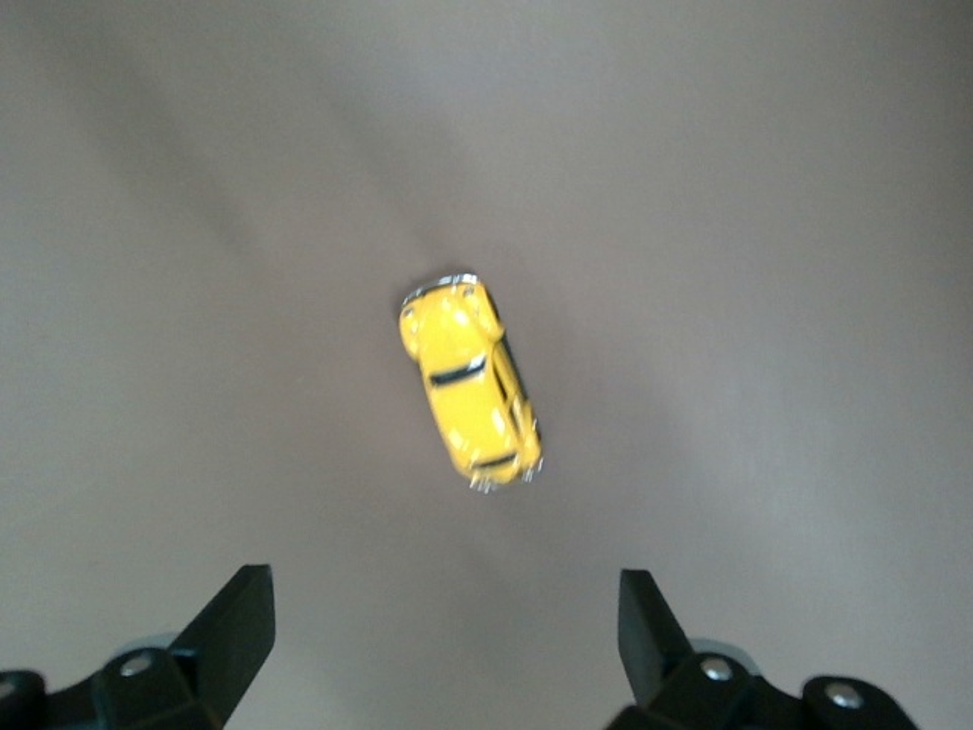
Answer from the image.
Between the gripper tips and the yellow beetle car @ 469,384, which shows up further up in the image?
the yellow beetle car @ 469,384
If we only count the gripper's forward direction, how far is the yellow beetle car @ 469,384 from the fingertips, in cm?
11.9 centimeters
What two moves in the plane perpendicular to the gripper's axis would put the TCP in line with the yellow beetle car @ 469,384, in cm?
right 0.2 centimeters, then up 3.8 centimeters
